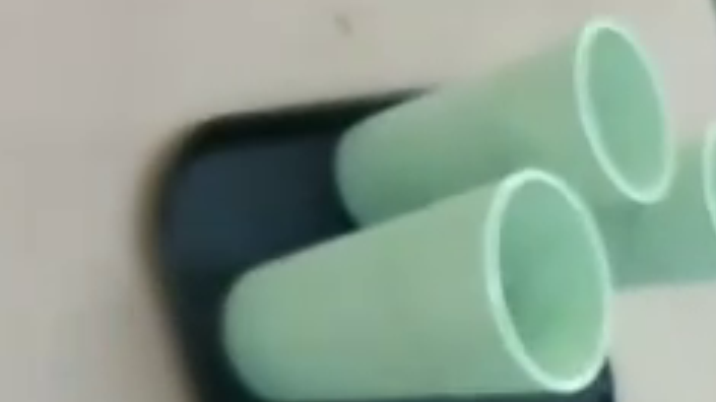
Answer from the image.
Question: How wide does the hand have to open to take the pale mint-green plastic cup at pixel column 470, row 296?
Answer: Best guess: 7.4 cm.

Question: Quick one: depth of the pale mint-green plastic cup at pixel column 470, row 296?
Answer: It's roughly 40.8 cm from the lens.

Question: Quick question, how long is the pale mint-green plastic cup at pixel column 470, row 296?
Answer: Around 16.9 cm long.

